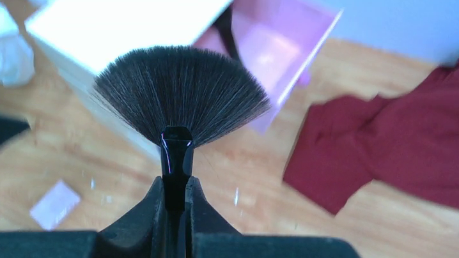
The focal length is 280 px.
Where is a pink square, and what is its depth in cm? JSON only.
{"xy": [60, 199], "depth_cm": 46.6}
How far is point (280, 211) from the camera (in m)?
0.460
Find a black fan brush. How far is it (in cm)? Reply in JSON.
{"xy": [184, 94], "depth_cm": 13.2}
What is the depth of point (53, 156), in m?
0.505
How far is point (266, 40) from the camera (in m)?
0.385
